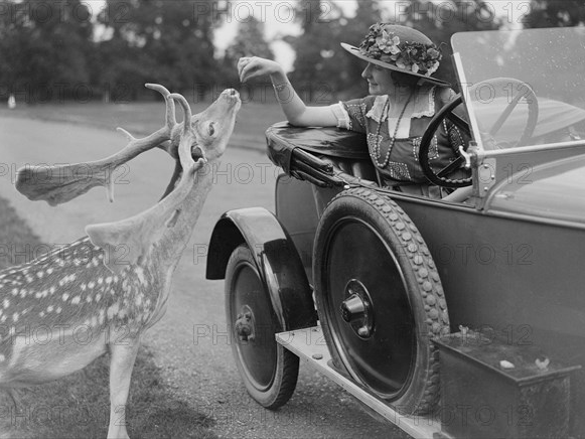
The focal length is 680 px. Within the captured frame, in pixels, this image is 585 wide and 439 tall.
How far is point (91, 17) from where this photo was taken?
4699 cm

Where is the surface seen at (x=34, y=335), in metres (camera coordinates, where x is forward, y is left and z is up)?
(2.61, 0.99, -0.45)

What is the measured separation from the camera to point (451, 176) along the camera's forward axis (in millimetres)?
3450

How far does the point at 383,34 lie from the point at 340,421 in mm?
2094

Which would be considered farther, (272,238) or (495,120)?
(272,238)

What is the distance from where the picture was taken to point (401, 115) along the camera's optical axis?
3565mm

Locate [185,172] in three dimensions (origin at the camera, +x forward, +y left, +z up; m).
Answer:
(2.85, 0.45, 0.20)

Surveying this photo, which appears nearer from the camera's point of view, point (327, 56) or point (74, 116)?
point (74, 116)

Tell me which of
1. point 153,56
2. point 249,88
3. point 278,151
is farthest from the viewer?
point 153,56

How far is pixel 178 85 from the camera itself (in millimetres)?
47838

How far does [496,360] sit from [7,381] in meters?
1.82

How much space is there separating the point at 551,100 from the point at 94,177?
6.56 ft

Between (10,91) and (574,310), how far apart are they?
37229mm

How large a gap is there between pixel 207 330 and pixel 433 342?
10.0 feet

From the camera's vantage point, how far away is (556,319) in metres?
2.13

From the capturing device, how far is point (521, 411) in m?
2.03

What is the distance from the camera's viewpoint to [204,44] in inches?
2056

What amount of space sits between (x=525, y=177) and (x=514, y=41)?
81cm

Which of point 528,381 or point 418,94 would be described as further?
point 418,94

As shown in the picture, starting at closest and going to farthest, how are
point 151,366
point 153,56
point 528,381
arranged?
point 528,381, point 151,366, point 153,56

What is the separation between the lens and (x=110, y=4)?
44273 millimetres

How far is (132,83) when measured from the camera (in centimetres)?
4455

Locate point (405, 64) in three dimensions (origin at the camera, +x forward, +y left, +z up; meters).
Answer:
(3.43, -0.57, 0.78)
